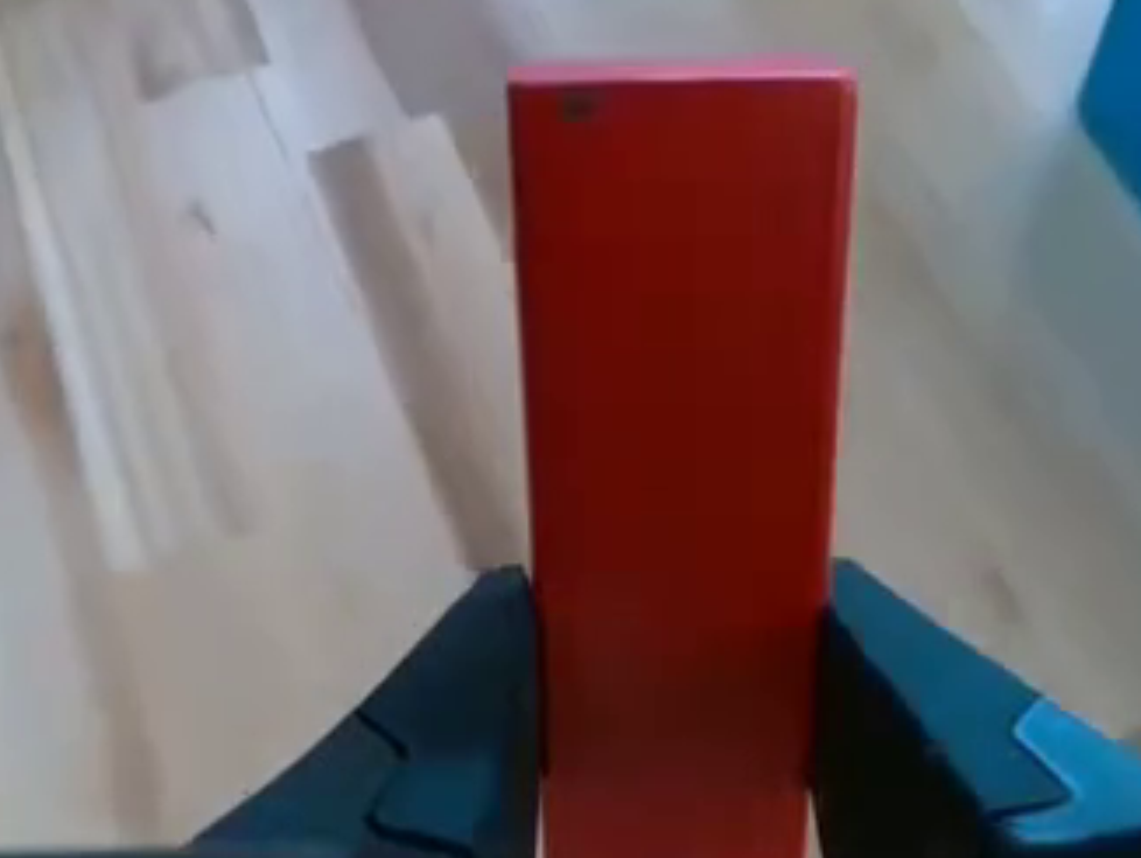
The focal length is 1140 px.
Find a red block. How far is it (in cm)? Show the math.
Pixel: (680, 159)
Edge pixels: (530, 483), (831, 483)
Size in the image = 831 - 530 = 301 px
Real size ≈ 2.3 cm
Distance from the camera = focal length × real size / size in the image = 1140 × 2.3 / 301 = 8.7 cm
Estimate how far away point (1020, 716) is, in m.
0.074
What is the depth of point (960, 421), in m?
0.318
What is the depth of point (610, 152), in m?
0.080
